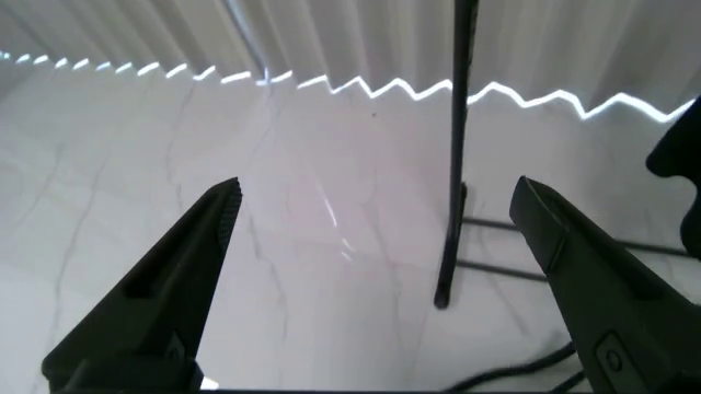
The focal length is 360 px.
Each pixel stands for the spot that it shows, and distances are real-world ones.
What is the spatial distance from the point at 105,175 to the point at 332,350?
46.79 inches

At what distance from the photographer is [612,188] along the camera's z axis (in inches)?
40.63

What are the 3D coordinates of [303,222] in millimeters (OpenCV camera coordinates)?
(-147, 69, 1155)

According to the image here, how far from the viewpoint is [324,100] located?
1431mm

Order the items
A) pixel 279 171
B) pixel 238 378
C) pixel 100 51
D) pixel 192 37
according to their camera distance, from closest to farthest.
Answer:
pixel 238 378
pixel 279 171
pixel 192 37
pixel 100 51

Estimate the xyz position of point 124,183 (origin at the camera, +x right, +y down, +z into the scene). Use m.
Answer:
(-0.893, -0.074, 1.387)

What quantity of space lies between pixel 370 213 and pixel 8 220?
1472 millimetres

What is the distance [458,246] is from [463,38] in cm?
65.9

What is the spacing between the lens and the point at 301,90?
1.482m

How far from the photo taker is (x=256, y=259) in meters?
1.112

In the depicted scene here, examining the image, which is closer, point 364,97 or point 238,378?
point 238,378

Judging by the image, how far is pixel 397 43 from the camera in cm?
122.4

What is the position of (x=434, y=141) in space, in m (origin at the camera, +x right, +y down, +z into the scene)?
(0.298, -0.210, 1.237)

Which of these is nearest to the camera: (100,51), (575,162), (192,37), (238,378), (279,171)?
(238,378)

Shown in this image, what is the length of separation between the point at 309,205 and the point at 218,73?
86.6cm

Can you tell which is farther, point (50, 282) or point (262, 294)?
point (50, 282)

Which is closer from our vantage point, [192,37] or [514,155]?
[514,155]

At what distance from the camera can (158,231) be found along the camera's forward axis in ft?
4.046

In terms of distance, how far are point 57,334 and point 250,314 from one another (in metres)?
0.634

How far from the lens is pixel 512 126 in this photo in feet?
3.959

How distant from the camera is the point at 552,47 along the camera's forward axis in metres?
1.069

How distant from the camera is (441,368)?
2.843 feet

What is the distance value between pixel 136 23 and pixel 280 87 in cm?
67.6
